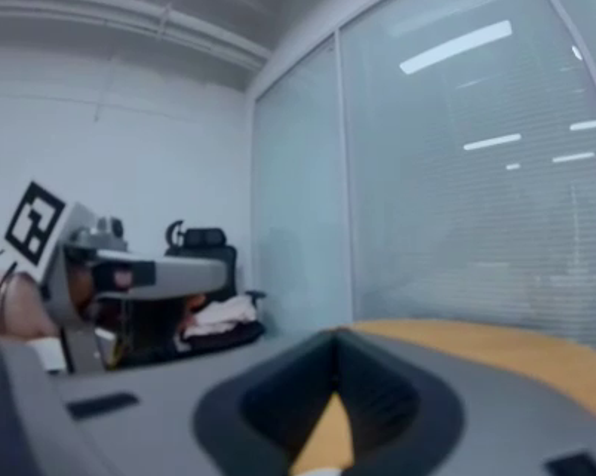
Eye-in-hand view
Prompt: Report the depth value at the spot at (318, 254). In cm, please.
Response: About 126.5 cm from the camera.

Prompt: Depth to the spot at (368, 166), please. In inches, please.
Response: 37.6 in from the camera.

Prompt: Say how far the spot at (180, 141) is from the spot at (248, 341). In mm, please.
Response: 1688 mm

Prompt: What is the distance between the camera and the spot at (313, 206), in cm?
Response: Roughly 128.0 cm from the viewpoint.

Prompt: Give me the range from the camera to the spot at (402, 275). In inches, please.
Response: It's roughly 33.3 in from the lens.

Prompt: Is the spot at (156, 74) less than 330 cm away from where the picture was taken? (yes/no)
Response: yes

